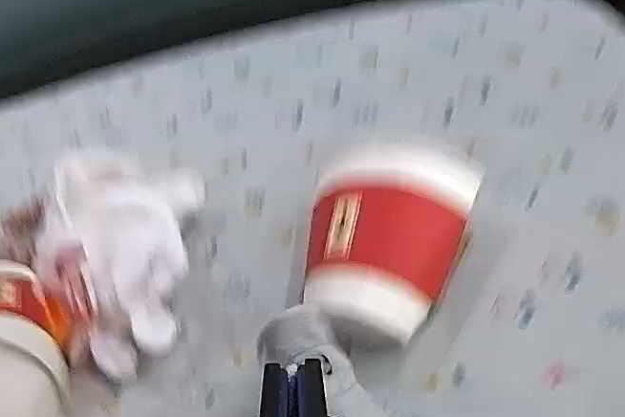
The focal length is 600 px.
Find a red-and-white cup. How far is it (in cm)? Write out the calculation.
Position in the image: (393, 204)
Edges: (312, 219), (455, 261)
Size in the image = √((455 − 312)² + (261 − 219)²) = 149 px
Actual size ≈ 7.0 cm
Distance = focal length × actual size ÷ size in the image = 600 × 7.0 ÷ 149 = 28.2 cm
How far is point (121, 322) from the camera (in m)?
0.30
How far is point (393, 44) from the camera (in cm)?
39.8
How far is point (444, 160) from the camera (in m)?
0.28
